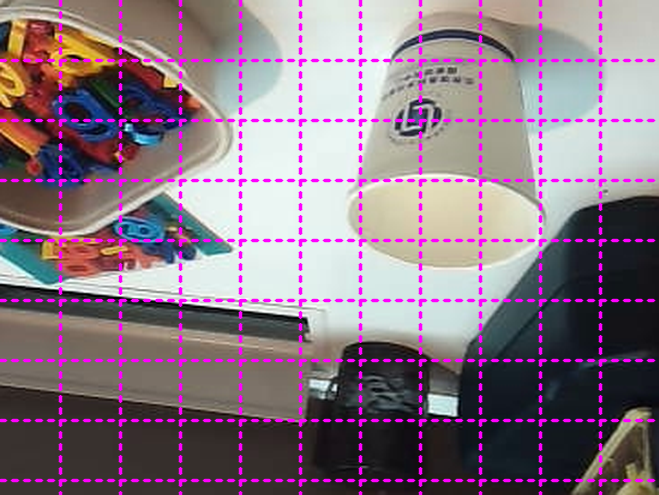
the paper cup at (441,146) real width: 2.4 inches
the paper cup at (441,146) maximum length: 4.0 inches
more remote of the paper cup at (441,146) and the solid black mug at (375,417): The solid black mug
